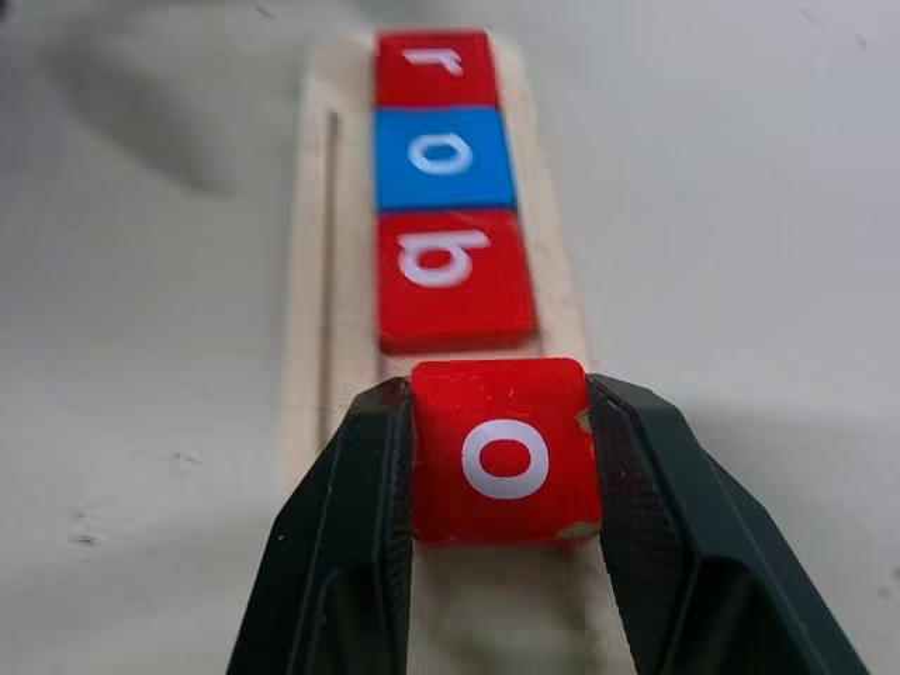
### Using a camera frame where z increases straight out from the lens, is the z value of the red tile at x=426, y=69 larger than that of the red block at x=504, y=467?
Yes

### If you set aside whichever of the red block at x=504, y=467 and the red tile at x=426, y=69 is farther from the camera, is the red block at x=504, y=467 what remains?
Yes

